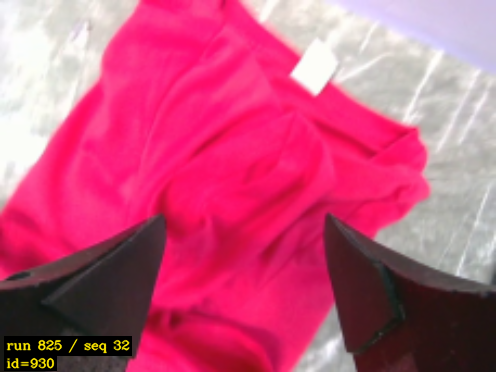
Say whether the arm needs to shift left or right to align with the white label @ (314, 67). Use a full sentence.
With respect to the fingers, the white label @ (314, 67) is located on the right.
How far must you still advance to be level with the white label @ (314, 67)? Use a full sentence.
Along the tool axis, the white label @ (314, 67) sits beyond the tool tip by 14.1 centimeters.
